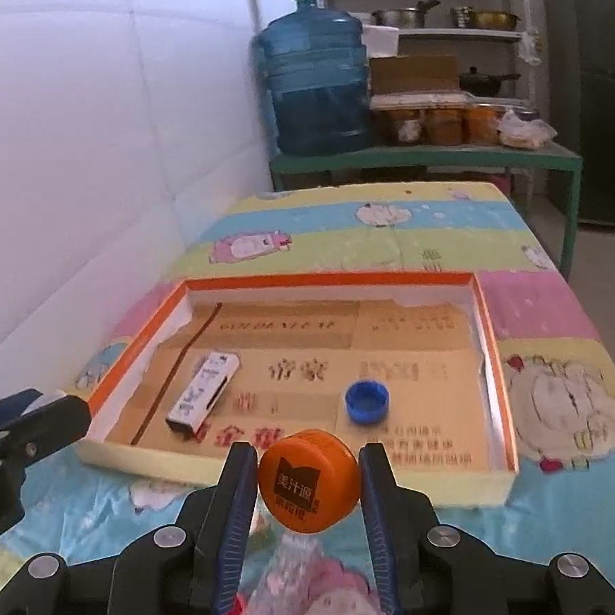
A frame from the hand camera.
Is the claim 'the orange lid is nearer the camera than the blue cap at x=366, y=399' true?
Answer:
Yes.
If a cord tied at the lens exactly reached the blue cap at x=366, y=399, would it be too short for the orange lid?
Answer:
No.
